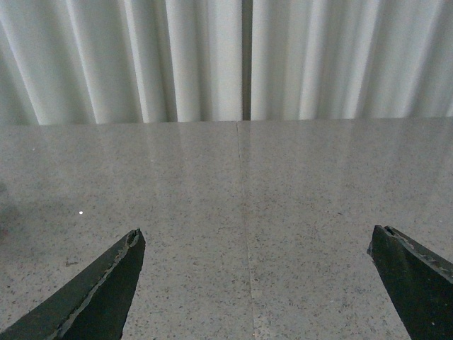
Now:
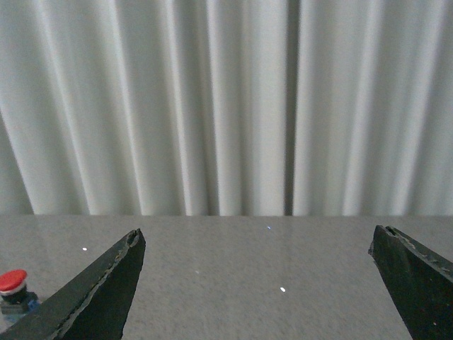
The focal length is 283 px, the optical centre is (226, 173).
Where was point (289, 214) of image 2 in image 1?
[248, 118]
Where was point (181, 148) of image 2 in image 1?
[133, 47]
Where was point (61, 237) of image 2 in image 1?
[7, 142]
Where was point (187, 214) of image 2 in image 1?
[145, 122]
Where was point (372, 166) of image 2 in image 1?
[328, 68]
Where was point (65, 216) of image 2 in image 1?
[11, 126]
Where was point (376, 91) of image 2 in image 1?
out of view
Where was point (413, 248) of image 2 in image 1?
on the gripper
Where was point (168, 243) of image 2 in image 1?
[123, 142]
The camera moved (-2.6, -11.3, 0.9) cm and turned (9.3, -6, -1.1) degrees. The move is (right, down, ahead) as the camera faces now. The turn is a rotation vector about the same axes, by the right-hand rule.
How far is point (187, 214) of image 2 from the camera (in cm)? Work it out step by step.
Same point in image 1: (145, 122)
Lens distortion: small
With the camera's turn undone = (145, 122) rotated by (-9.3, 6, 1.1) degrees = (178, 168)
Disparity in y = 168 − 214 = -46 px
Pixels from centre = 168 − 173 = -5 px
Depth = (focal length × move down − pixels from centre × move ahead) / disparity = (283 × (-11.3) − (-5) × 0.9) / (-46) = (-3197.9 − (-4.5)) / (-46) = -3193.4 / (-46) = 69.4 cm
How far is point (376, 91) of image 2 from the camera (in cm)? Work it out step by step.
Same point in image 1: out of view, so can't triangulate
Depth by eye ≈ 56.3 cm
